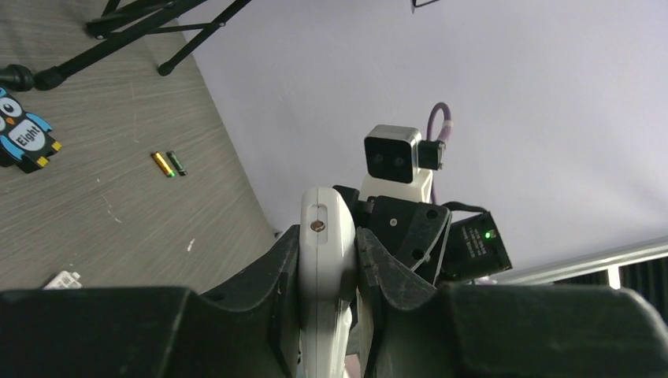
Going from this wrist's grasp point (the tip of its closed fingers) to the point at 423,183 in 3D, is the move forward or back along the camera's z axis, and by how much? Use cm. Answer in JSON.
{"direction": "forward", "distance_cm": 12.9}

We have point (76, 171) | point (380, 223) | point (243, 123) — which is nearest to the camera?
point (380, 223)

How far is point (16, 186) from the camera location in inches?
12.02

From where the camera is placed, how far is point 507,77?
2.276 ft

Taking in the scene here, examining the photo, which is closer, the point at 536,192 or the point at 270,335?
the point at 270,335

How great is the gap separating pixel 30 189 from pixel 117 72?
22.6 centimetres

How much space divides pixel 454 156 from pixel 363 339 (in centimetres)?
71.8

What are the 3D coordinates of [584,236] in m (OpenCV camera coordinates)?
(0.600, 0.112, 0.805)

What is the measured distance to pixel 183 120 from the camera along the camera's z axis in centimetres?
59.3

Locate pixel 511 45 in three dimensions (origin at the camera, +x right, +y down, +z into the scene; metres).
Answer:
(0.354, -0.288, 0.672)

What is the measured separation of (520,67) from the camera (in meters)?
0.685

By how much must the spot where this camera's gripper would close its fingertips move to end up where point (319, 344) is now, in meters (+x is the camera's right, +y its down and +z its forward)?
(-0.002, 0.035, -0.033)

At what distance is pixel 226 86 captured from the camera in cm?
73.0

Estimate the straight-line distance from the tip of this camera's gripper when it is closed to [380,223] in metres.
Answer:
0.117

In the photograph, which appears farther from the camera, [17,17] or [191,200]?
[191,200]

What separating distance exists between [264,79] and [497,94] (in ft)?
1.611

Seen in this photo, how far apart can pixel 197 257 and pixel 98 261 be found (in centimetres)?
16.8

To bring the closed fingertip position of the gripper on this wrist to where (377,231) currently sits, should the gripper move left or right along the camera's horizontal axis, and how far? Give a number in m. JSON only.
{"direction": "right", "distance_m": 0.036}

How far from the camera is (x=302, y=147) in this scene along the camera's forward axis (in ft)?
2.523

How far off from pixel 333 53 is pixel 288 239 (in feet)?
2.129

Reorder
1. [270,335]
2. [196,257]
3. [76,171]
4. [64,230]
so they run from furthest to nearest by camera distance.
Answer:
[196,257]
[76,171]
[64,230]
[270,335]

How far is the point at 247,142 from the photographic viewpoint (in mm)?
770

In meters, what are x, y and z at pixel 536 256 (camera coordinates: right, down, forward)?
(0.497, 0.163, 0.831)

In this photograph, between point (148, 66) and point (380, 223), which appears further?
point (148, 66)

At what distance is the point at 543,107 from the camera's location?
0.710 metres

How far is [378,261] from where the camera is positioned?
100 millimetres

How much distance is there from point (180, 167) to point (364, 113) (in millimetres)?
390
